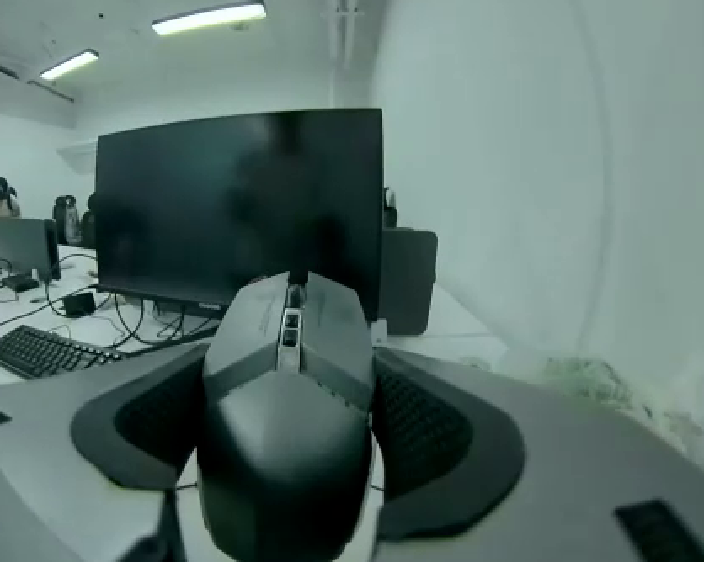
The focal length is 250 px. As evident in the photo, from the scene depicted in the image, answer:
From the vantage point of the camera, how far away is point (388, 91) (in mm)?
1875

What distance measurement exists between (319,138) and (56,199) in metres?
5.33

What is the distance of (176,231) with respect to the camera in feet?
1.31

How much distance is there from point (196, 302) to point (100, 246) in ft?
0.91

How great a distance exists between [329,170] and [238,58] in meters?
3.69

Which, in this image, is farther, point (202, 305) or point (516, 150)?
point (516, 150)

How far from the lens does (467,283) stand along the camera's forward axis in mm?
886

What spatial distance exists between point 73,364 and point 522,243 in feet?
3.23

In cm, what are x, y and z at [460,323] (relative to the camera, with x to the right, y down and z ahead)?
(30.0, 12.2, 71.7)

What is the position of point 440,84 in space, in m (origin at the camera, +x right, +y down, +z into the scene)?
(0.433, -0.821, 0.916)

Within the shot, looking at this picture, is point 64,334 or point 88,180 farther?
point 88,180

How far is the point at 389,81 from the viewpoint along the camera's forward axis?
5.856ft

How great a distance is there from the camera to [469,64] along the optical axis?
0.67 meters

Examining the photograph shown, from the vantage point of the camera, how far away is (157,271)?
417 mm

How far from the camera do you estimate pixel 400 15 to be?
48.10 inches

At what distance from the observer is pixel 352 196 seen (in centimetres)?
40.8

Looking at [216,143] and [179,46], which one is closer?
[216,143]

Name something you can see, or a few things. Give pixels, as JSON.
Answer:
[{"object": "dark grey computer mouse", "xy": [288, 436]}]
